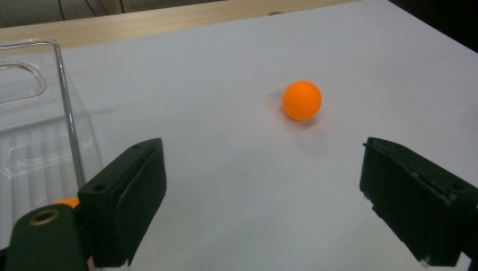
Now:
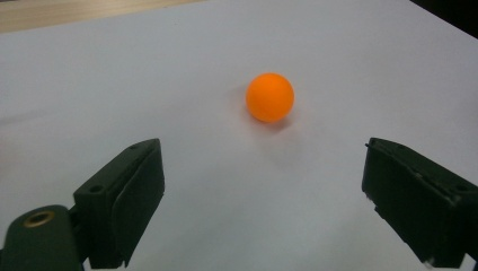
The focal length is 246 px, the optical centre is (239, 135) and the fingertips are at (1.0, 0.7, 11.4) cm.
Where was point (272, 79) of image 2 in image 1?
[304, 86]
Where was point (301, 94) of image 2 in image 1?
[325, 99]
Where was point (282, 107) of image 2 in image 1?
[311, 108]
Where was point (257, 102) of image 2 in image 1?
[291, 104]
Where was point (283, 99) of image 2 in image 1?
[312, 102]
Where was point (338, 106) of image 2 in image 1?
[357, 110]
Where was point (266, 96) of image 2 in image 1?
[299, 99]
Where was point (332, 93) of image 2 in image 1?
[351, 98]
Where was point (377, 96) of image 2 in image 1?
[389, 103]
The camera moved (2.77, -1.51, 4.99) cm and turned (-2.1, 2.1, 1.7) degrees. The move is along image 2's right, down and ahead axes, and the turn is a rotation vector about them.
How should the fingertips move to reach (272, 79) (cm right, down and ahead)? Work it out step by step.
In image 1: (304, 86)
Lens distortion: small
Without the rotation = (304, 86) rotated by (2.1, -2.1, -1.7) degrees = (293, 75)
Disparity in x = 293 - 272 = 21 px
Pixels from centre = 293 - 239 = 54 px
Depth = (focal length · move right - pixels from centre · move ahead) / disparity = (246 · 2.77 - 54 · 4.99) / 21 = (681.42 - 269.46) / 21 = 411.96 / 21 = 19.6 cm
Right of the camera = (x - centre x) · depth / focal length = (272 - 239) · 19.6 / 246 = 2.6 cm
Down from the camera = (y - centre y) · depth / focal length = (79 - 135) · 19.6 / 246 = -4.5 cm
Offset = (right, down, depth) - fingertips = (2.6, -4.5, 19.6) - (1.0, 0.7, 11.4) = (1.6, -5.2, 8.2) cm
Would the fingertips close on that exact spot? no
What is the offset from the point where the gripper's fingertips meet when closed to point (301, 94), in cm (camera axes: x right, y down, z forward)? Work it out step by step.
In image 1: (325, 99)
Lens distortion: small
Without the rotation = (325, 99) rotated by (2.1, -2.1, -1.7) degrees = (314, 88)
Disparity in x = 314 - 301 = 13 px
Pixels from centre = 314 - 239 = 75 px
Depth = (focal length · move right - pixels from centre · move ahead) / disparity = (246 · 2.77 - 75 · 4.99) / 13 = (681.42 - 374.25) / 13 = 307.17 / 13 = 23.6 cm
Right of the camera = (x - centre x) · depth / focal length = (301 - 239) · 23.6 / 246 = 5.9 cm
Down from the camera = (y - centre y) · depth / focal length = (94 - 135) · 23.6 / 246 = -3.9 cm
Offset = (right, down, depth) - fingertips = (5.9, -3.9, 23.6) - (1.0, 0.7, 11.4) = (4.9, -4.6, 12.2) cm
Would the fingertips close on that exact spot? no
